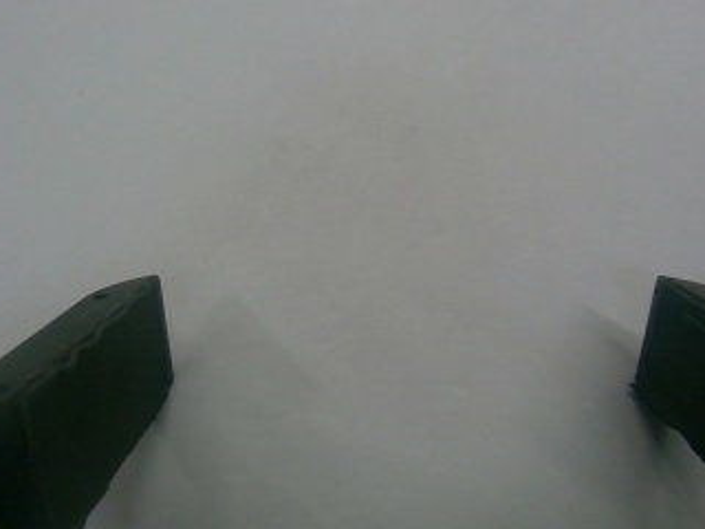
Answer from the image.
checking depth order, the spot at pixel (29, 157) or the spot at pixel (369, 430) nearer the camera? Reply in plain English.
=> That would be the spot at pixel (369, 430).
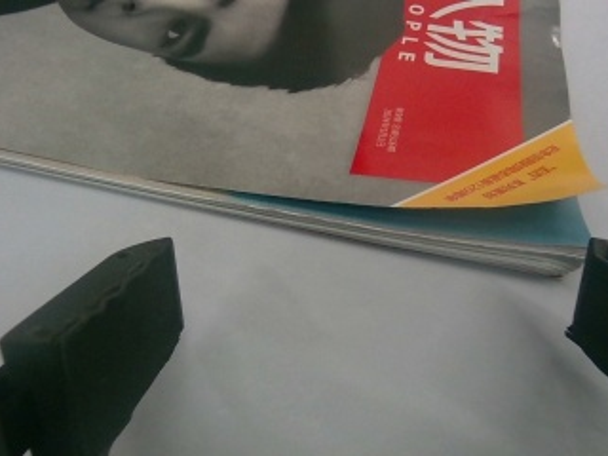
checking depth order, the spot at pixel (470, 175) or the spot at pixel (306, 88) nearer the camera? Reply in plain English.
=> That would be the spot at pixel (470, 175).
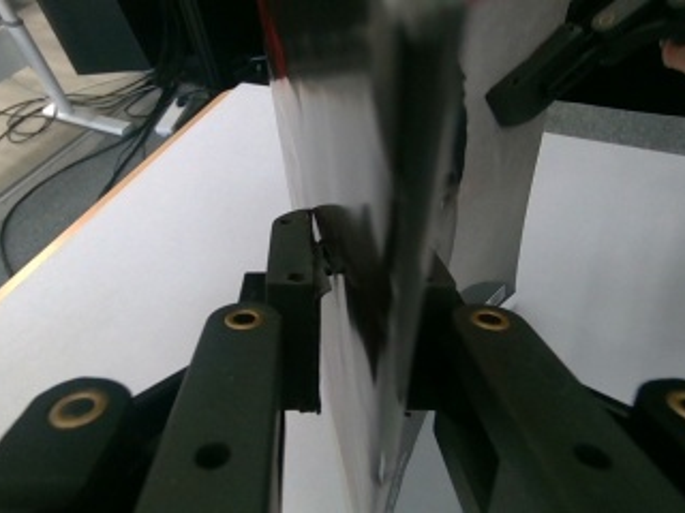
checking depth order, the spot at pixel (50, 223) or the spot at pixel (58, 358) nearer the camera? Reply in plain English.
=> That would be the spot at pixel (58, 358).
